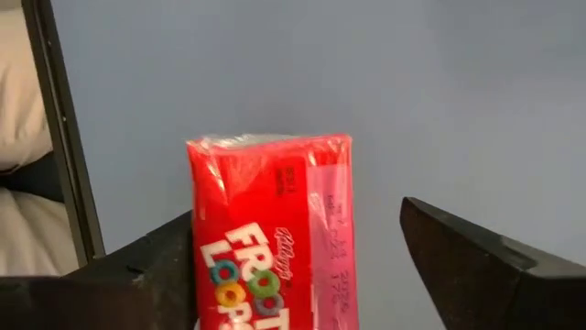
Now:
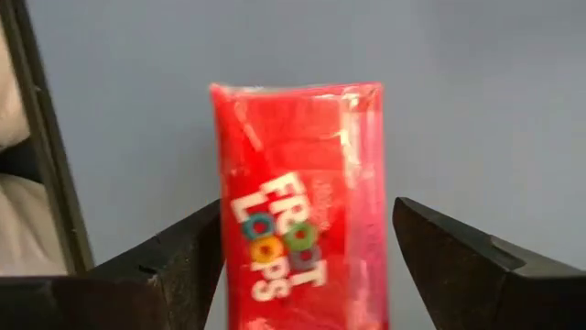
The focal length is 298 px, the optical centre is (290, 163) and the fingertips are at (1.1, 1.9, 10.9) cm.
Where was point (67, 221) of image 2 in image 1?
[89, 247]
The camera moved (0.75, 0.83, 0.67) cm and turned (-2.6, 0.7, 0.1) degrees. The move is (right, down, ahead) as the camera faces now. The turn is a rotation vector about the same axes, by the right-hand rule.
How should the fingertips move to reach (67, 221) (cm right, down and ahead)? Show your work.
Same point in image 1: (89, 247)
Lens distortion: small
With the camera's turn undone = (89, 247) rotated by (2.6, -0.7, -0.1) degrees = (86, 234)
Shift in x = 86 - 67 = 19 px
Pixels from centre = 86 - 290 = -204 px
Depth = (focal length * move right - pixels from centre * move ahead) / shift = (298 * 0.75 - (-204) * 0.67) / 19 = (223.5 - (-136.68)) / 19 = 360.18 / 19 = 19.0 cm
Right of the camera ≈ -14.4 cm
Down from the camera ≈ 3.8 cm
From the fingertips = (right, down, depth) - fingertips = (-14.4, 3.8, 19.0) - (1.1, 1.9, 10.9) = (-15.5, 1.9, 8.1) cm
Would closing now pinch that exact spot? no
